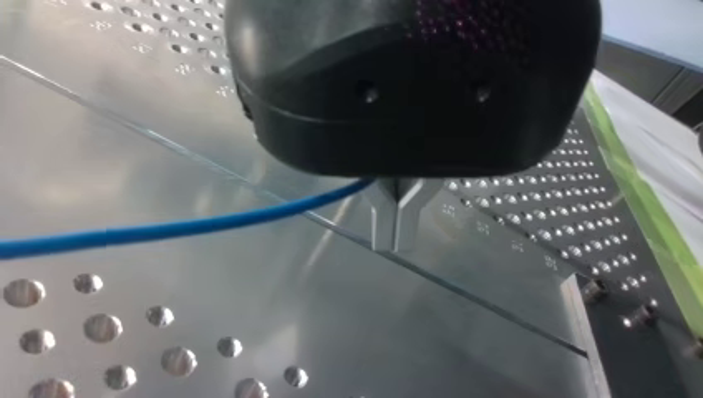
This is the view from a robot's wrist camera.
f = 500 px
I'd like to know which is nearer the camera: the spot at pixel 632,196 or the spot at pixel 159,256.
The spot at pixel 159,256.
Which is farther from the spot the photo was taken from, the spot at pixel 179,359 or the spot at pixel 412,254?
The spot at pixel 412,254.
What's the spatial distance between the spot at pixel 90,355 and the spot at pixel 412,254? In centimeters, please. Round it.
Roughly 12 cm.
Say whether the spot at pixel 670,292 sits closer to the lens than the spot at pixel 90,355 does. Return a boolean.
False
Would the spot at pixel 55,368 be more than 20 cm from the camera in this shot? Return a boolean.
False
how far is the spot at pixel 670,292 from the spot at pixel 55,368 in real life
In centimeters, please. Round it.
Roughly 31 cm.
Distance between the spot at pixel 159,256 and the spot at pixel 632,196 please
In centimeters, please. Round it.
Roughly 37 cm.
